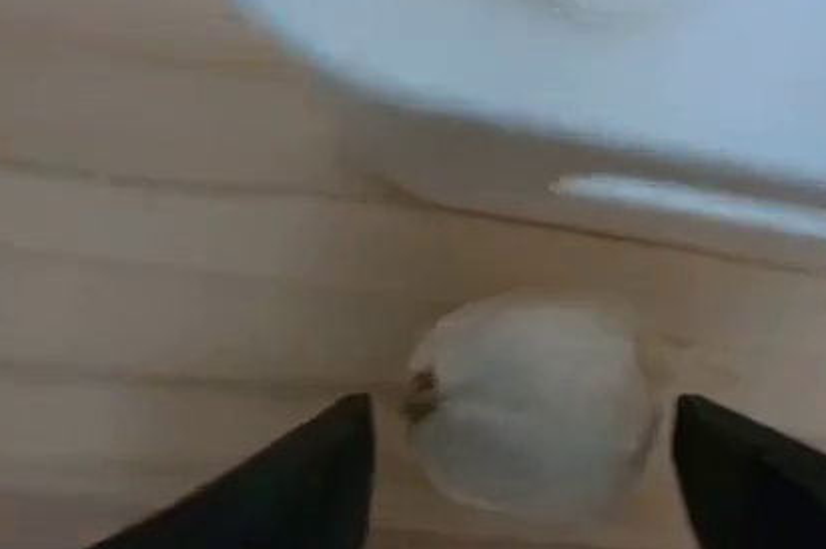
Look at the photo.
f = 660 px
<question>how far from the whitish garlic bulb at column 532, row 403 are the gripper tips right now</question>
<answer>Estimated at 6 millimeters.</answer>
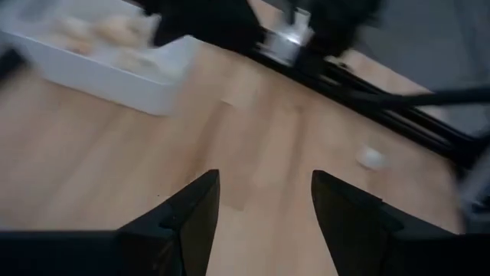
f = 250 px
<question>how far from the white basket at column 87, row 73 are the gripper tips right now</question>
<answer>Estimated at 279 millimeters.</answer>
